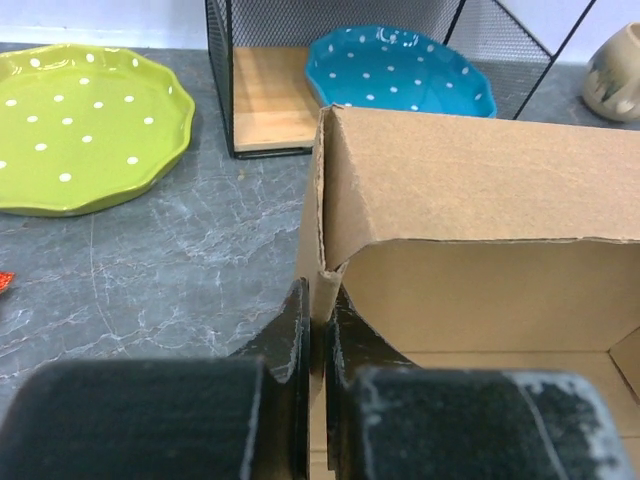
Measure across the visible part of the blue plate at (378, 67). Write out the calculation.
Real size ≈ 19.1 cm
Edges: (307, 62), (483, 75)
Size in the image = √((483 − 307)² + (75 − 62)²) = 176 px
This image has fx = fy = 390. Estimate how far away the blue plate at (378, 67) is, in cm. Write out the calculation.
Depth = focal length × real size / size in the image = 390 × 19.1 / 176 = 42.3 cm
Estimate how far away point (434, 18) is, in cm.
47.0
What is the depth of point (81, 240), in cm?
27.7
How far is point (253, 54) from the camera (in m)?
0.415
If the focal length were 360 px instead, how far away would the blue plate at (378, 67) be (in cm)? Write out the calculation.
Depth = focal length × real size / size in the image = 360 × 19.1 / 176 = 39.1 cm
